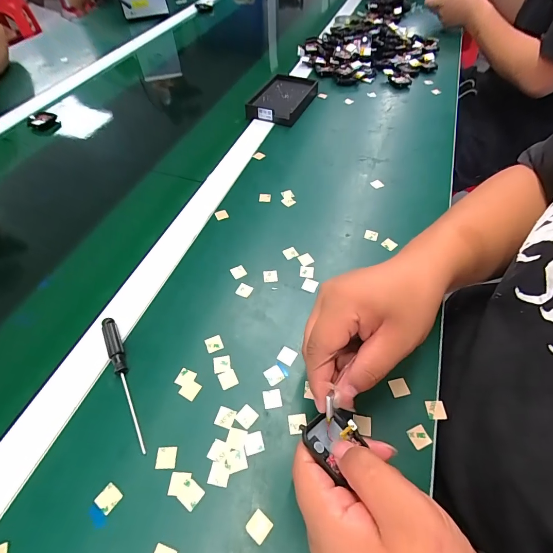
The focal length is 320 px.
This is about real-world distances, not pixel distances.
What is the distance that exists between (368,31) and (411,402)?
0.798m

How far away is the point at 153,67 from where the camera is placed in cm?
100.8

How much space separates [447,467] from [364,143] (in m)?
0.456

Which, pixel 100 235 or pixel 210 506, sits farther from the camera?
pixel 100 235

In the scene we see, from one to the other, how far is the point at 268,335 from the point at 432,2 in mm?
946

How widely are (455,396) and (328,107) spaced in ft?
1.748

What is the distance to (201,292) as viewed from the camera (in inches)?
14.12

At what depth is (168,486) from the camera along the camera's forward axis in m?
0.251

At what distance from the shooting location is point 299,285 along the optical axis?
365 millimetres

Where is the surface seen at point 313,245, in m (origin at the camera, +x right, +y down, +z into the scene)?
(0.045, -0.038, 0.399)

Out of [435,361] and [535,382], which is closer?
[535,382]

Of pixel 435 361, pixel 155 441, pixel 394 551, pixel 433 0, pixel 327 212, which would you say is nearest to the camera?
pixel 394 551

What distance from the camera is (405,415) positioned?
28.3 centimetres

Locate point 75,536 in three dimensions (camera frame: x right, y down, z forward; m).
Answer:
(-0.145, 0.187, 0.233)

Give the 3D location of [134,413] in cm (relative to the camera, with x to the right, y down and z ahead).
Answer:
(-12.4, 12.0, 28.2)

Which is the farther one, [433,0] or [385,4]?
[385,4]

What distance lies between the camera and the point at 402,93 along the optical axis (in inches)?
25.34

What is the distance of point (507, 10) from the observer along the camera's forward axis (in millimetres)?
885

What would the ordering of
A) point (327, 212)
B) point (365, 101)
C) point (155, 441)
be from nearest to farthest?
point (155, 441) < point (327, 212) < point (365, 101)

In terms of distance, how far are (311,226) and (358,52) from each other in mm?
515

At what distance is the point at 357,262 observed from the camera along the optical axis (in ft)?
1.262

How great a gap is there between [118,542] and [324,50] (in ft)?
2.811

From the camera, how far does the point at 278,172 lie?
48.1 centimetres
